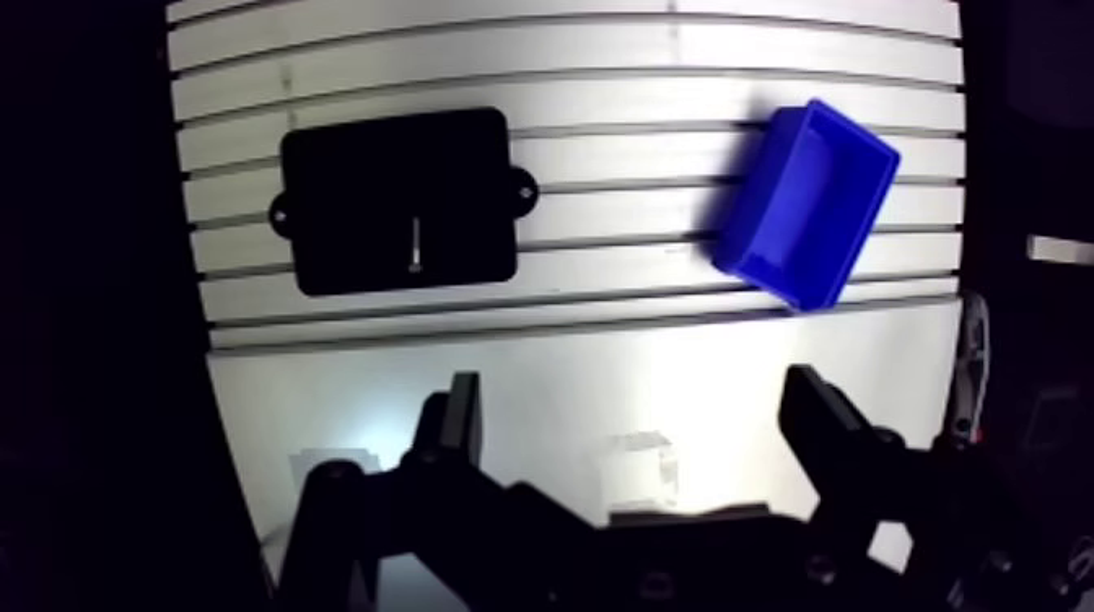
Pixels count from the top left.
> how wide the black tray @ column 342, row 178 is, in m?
I'd say 0.150 metres.
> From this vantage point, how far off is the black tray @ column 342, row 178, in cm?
About 51.7 centimetres.
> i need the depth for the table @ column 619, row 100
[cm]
51.5 centimetres from the camera.
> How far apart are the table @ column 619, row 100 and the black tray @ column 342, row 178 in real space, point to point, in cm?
Close to 24.9 centimetres.
